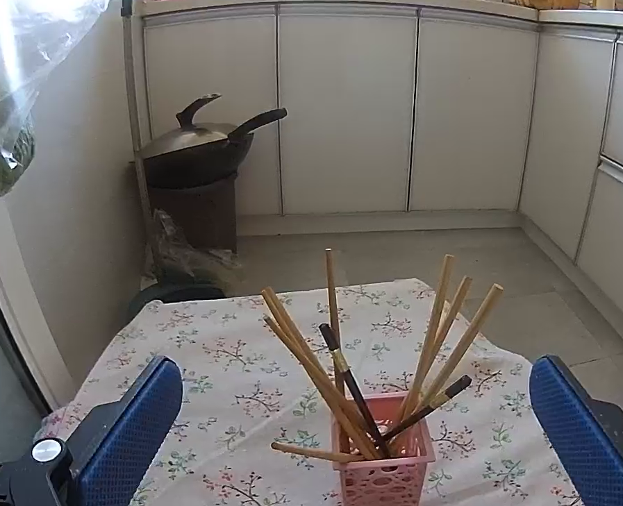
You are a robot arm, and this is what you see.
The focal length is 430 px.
the spot at (337, 127) camera distance: 1229 millimeters
camera range to the spot at (439, 122): 1221 millimeters
estimated 3D distance, the spot at (337, 127) to the spot at (521, 66): 615 millimeters
the spot at (521, 66) depth (from camera): 1123 millimeters
sensor-to-spot at (468, 92) distance: 1173 millimeters
farther target (the spot at (269, 228), the spot at (569, 393)): The spot at (269, 228)
sensor-to-spot at (277, 56) distance: 1121 millimeters
